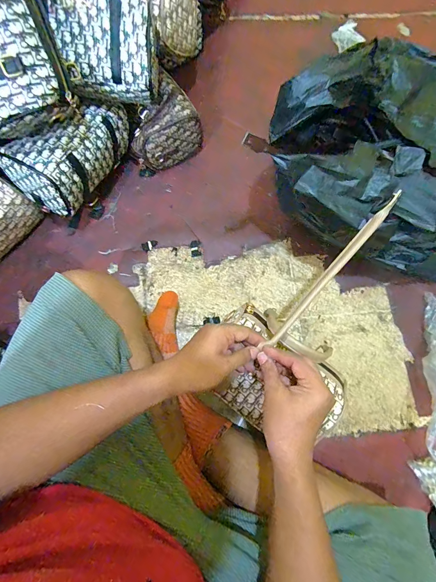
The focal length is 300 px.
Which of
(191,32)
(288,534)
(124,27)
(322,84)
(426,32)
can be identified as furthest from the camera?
(426,32)

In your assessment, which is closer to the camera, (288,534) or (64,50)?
(288,534)

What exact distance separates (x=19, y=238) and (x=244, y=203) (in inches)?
18.81

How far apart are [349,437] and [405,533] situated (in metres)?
0.198

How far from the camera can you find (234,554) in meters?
0.380

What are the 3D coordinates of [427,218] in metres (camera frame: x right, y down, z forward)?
(0.286, -0.099, 0.402)

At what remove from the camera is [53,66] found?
0.395m

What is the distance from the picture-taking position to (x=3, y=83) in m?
0.374

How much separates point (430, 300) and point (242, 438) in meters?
0.465

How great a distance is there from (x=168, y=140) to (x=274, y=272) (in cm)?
35.0

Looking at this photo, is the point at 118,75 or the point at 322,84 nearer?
the point at 322,84

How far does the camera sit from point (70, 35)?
0.453 meters

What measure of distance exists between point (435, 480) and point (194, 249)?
617mm

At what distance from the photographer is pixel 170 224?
64.6 cm

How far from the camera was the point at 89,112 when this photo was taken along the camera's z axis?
521 millimetres

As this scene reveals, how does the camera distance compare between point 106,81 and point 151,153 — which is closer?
point 106,81

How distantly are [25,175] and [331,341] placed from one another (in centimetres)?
63.7

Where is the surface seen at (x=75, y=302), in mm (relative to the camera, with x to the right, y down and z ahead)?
(-179, 13, 375)

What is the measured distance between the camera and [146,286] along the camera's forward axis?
616 mm

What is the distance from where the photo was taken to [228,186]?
656 mm

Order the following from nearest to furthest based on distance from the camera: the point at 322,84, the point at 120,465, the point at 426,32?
the point at 322,84, the point at 120,465, the point at 426,32

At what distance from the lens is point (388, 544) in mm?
371

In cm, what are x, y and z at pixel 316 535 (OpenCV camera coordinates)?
(9.8, 24.4, 31.2)
